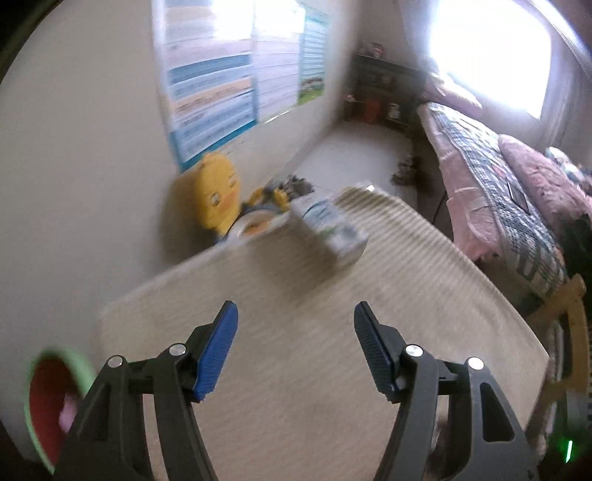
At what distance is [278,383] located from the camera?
0.198m

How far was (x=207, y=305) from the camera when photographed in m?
0.248

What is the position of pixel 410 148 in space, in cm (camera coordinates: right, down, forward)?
(98.7, -87.2, 165.8)

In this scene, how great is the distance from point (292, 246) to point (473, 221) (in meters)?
0.398

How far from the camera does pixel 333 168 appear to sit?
4.305ft

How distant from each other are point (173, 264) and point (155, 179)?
10.76 inches

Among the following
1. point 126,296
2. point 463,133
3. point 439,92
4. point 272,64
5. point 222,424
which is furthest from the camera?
point 439,92

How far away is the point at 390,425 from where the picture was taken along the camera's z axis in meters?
0.165

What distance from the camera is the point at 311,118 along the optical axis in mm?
1224

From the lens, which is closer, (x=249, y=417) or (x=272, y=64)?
(x=249, y=417)

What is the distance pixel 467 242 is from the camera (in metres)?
0.378

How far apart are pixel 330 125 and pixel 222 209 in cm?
139.7

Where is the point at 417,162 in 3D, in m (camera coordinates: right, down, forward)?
(0.815, -0.584, 1.301)

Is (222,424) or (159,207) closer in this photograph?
(222,424)

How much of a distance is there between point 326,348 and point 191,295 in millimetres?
170

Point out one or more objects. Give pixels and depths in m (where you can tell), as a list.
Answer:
- bed [500, 192]
- small white box [329, 226]: 0.285 m
- tablecloth [296, 389]: 0.195 m
- poster [222, 93]: 0.530 m
- bin [48, 400]
- yellow duck toy [218, 196]: 0.604 m

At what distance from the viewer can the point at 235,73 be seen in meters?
0.525

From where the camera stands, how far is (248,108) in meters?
0.674
